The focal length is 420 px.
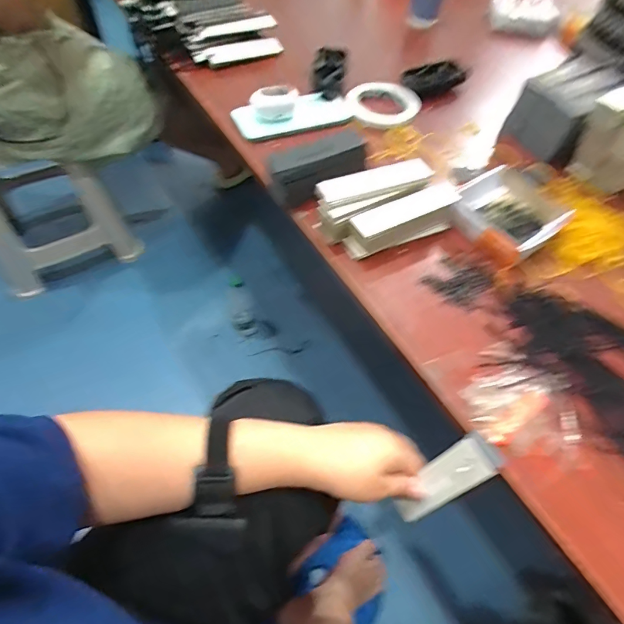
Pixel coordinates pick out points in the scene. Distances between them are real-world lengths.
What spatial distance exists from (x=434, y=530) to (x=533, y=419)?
29.87 inches

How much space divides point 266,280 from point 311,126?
933 millimetres

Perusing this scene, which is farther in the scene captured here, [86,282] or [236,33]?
[86,282]

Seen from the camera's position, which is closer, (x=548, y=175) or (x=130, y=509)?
(x=130, y=509)

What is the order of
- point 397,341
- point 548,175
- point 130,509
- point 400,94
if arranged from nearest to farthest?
point 130,509, point 397,341, point 548,175, point 400,94

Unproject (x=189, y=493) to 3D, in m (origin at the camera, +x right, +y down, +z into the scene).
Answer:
(-0.101, 0.150, 0.350)

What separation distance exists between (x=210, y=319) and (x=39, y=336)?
2.159 ft

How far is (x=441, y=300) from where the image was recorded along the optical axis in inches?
17.51

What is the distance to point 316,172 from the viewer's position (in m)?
0.50

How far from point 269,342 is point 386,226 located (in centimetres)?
84.6

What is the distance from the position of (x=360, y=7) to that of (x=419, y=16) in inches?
19.80

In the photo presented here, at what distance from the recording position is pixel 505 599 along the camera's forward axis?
918mm

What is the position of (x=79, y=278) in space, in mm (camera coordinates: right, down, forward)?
(-743, -108, 1354)

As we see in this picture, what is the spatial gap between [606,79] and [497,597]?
1.00 m

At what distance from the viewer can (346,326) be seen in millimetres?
1175

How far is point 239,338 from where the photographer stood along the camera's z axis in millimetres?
1250

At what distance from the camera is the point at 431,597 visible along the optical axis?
970mm

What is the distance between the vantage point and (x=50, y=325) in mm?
1430

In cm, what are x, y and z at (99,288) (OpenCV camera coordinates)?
(-69.7, -7.6, 139.0)

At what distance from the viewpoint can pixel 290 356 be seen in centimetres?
127.2

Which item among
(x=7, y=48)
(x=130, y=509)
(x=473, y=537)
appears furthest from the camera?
(x=473, y=537)

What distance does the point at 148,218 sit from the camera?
1579mm

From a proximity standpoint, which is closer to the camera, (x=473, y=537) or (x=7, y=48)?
(x=7, y=48)
